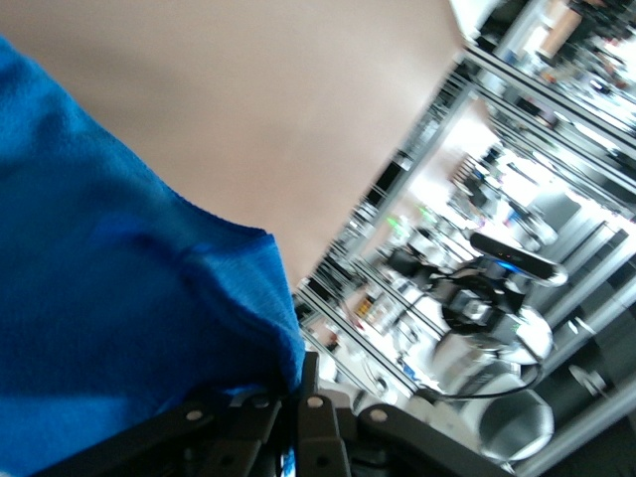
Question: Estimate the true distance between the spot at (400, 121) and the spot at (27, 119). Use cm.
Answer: 131.2 cm.

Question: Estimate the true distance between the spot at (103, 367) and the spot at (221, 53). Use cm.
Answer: 50.7 cm.

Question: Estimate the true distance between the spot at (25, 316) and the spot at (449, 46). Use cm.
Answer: 141.4 cm.

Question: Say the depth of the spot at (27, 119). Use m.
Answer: 0.190 m.

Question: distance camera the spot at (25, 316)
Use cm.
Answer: 15.3 cm.

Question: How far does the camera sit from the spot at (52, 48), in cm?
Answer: 37.7 cm.

